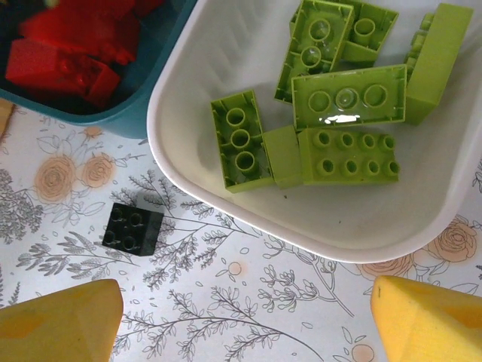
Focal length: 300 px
To reach the green brick at (362,96), the white container at (230,50) would have to move horizontally in the image, toward the right.
Best lateral move for the gripper to clear the translucent lime-green lego at (337,157): left.
Toward the white container at (230,50), the translucent lime-green lego at (337,157) must move in the image in this vertical direction: up.
For the translucent lime-green lego at (337,157) versus the green brick at (362,96) in the camera frame, the vertical direction is down.
